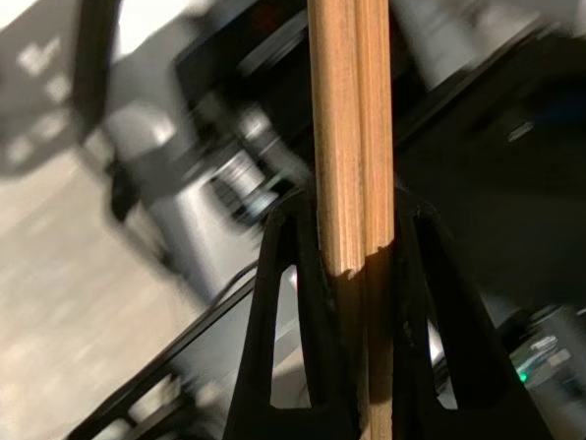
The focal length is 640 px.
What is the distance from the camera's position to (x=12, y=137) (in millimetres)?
932

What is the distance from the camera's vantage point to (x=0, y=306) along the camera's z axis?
1.03 m

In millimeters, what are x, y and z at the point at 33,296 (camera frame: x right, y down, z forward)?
(-433, 128, 1059)

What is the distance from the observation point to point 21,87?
0.91m

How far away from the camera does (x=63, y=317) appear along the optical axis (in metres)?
1.11

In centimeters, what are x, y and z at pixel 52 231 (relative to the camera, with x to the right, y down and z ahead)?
(-38.8, 1.9, 102.5)

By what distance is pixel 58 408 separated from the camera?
119.9 cm

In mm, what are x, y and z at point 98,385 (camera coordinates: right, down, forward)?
(-377, 320, 1222)

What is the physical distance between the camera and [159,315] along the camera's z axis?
1.23 m

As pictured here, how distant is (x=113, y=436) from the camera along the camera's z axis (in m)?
0.46

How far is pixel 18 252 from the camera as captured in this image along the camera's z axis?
1.01 m

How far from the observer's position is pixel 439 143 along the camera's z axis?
0.43 m
